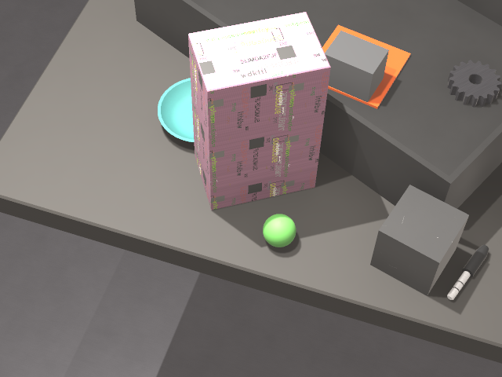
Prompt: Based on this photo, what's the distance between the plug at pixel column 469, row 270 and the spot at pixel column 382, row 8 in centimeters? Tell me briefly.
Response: Best guess: 32.4 cm.

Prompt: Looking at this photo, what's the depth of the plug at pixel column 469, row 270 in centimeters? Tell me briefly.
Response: Close to 75.0 cm.

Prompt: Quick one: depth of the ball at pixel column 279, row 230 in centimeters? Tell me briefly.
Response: 75.0 cm.

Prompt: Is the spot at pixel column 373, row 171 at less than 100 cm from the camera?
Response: yes

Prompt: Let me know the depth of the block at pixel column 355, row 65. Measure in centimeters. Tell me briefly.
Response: Maybe 83.4 cm.

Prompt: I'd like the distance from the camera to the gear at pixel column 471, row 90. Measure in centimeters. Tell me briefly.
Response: Roughly 85.9 cm.

